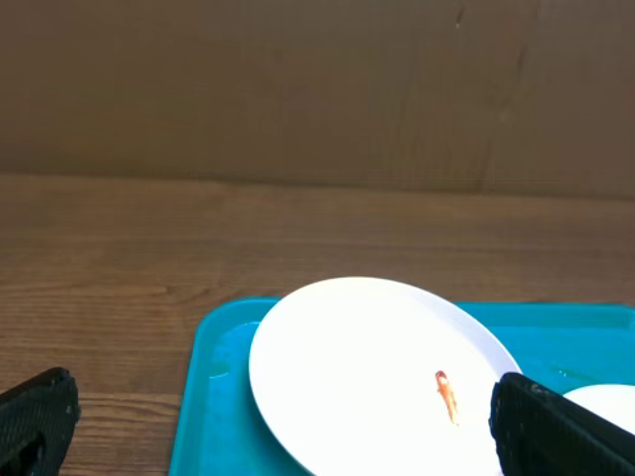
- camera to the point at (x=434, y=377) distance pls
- 0.316 meters
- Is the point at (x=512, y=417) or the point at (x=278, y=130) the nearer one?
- the point at (x=512, y=417)
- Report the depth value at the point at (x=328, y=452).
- 0.253 meters
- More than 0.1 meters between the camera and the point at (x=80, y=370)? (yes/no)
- yes
